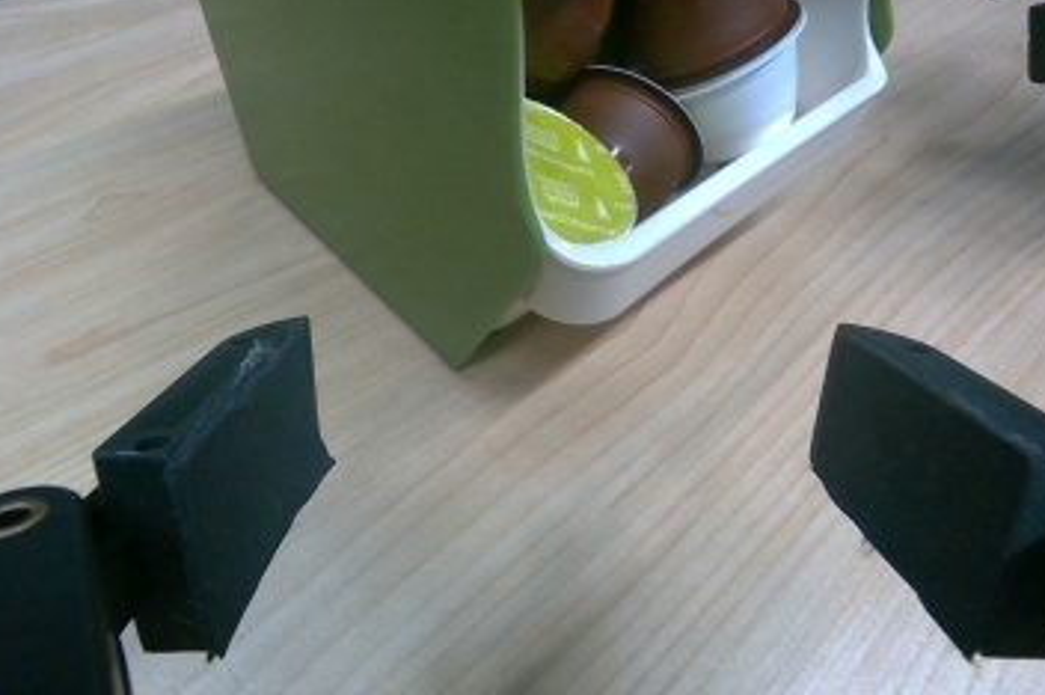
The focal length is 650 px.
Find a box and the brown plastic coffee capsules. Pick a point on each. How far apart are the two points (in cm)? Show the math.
Box: pixel (384, 147), depth ≈ 14.6 cm
Brown plastic coffee capsules: pixel (651, 123), depth ≈ 18.0 cm
Offset across the image ≈ 7.0 cm
Depth offset = 18.0 − 14.6 = 3.4 cm
Straight-line distance = √(offset across the image² + depth offset²) = √(7.0² + 3.4²) = 7.8 cm
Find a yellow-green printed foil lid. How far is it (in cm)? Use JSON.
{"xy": [577, 173], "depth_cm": 16.5}
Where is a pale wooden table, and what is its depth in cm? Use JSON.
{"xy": [708, 473], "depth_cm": 16.9}
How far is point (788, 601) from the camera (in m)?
0.15
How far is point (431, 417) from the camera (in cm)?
17.6
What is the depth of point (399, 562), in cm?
15.1
